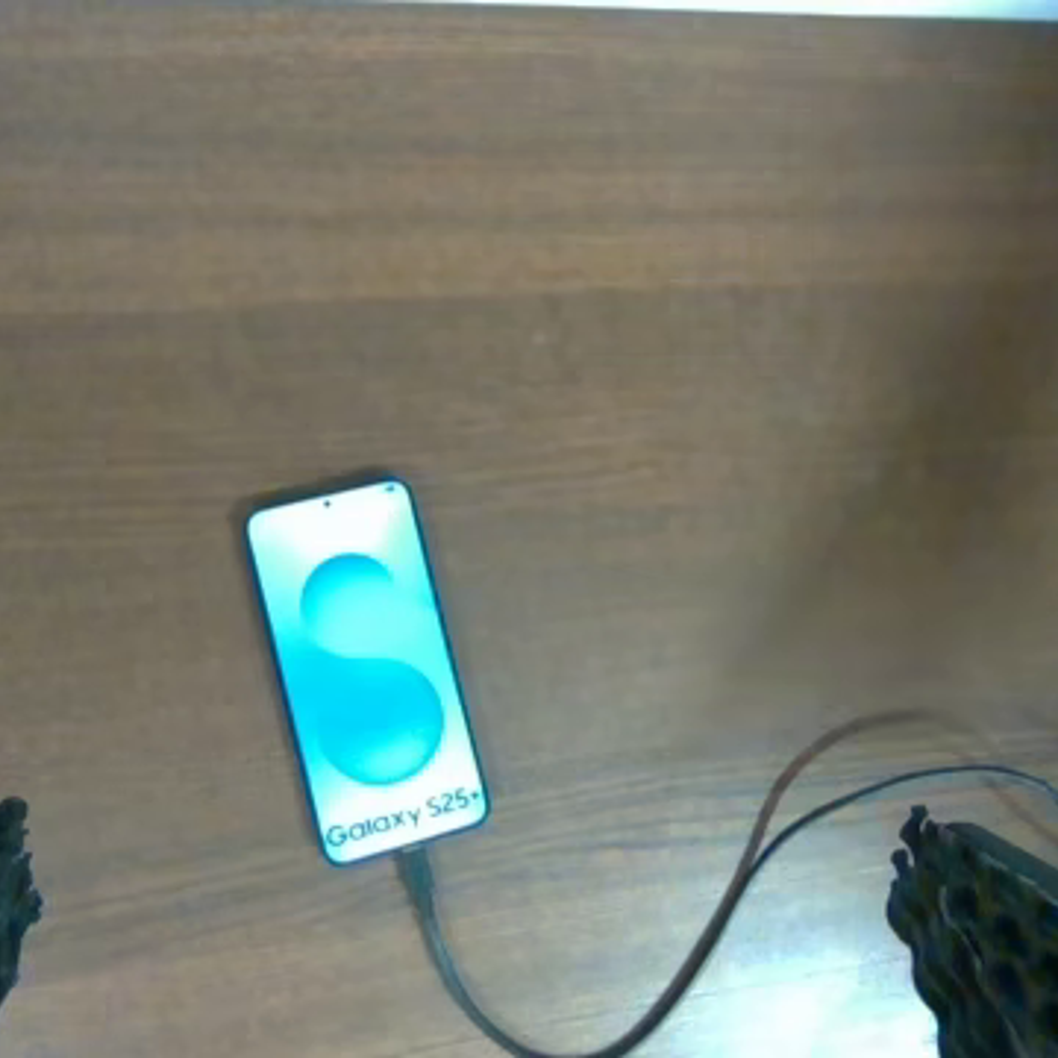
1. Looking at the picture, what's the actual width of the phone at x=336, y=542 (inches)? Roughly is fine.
3 inches
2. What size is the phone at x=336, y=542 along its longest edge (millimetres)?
156 millimetres
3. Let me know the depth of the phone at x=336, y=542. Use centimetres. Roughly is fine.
42 centimetres
